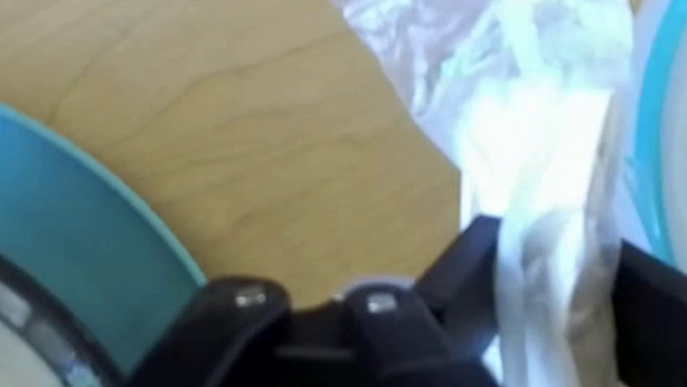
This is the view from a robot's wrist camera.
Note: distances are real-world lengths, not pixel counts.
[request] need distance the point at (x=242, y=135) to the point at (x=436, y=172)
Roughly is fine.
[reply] roughly 6 cm
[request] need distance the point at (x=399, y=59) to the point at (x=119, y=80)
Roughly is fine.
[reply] roughly 11 cm
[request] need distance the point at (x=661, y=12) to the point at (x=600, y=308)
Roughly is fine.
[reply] roughly 9 cm
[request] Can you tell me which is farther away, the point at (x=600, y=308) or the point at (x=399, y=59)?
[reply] the point at (x=399, y=59)
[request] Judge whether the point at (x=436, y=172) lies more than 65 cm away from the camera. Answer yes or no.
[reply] no
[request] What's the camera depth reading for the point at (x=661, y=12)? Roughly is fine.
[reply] roughly 20 cm
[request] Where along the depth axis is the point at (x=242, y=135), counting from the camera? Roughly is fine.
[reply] roughly 26 cm
